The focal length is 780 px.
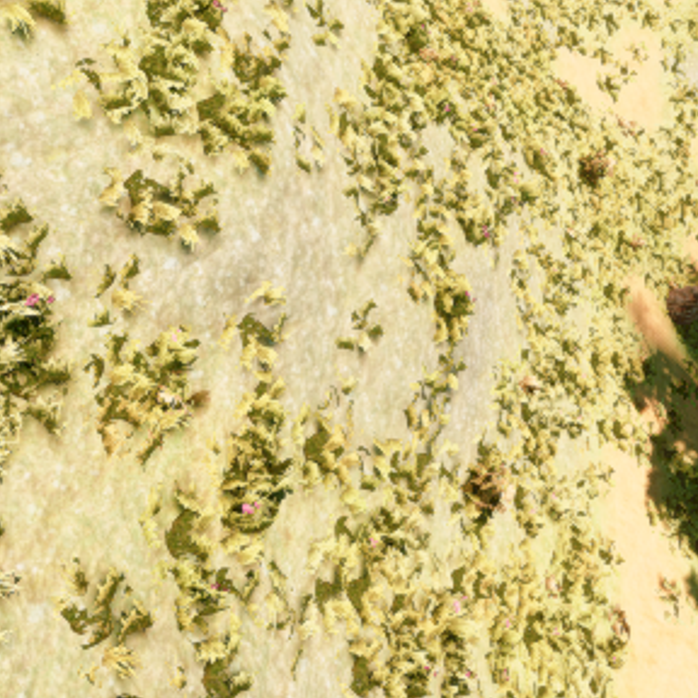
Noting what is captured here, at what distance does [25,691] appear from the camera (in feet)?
17.1

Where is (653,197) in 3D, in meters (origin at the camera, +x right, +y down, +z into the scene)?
(7.45, -3.67, 17.78)

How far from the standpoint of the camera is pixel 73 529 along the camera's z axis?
5.91m

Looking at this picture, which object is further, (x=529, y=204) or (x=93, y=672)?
(x=529, y=204)

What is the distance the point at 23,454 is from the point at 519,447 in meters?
8.53

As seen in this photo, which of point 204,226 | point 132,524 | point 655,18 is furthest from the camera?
point 655,18

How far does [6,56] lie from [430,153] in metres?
6.22

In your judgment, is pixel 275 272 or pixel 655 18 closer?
pixel 275 272

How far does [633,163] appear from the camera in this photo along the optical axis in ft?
57.8

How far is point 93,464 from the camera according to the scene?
20.2 ft

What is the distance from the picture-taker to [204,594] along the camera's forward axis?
665 centimetres

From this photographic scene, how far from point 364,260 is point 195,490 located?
323cm

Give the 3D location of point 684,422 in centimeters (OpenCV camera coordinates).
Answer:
(732, 160, 1648)

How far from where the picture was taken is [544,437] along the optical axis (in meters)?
13.2

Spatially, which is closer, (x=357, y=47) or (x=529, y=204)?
(x=357, y=47)

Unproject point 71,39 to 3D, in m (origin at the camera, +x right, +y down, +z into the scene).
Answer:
(-2.05, -2.35, 5.94)

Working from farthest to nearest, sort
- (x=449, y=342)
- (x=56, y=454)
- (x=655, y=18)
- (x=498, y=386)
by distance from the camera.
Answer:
(x=655, y=18) → (x=498, y=386) → (x=449, y=342) → (x=56, y=454)

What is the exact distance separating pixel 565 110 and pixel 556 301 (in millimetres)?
5021

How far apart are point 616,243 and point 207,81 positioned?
12.2 meters

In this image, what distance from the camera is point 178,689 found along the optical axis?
6.34 metres

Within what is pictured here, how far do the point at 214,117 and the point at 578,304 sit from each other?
10.1 m

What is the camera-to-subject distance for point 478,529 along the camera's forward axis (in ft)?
37.2

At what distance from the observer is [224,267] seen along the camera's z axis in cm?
720
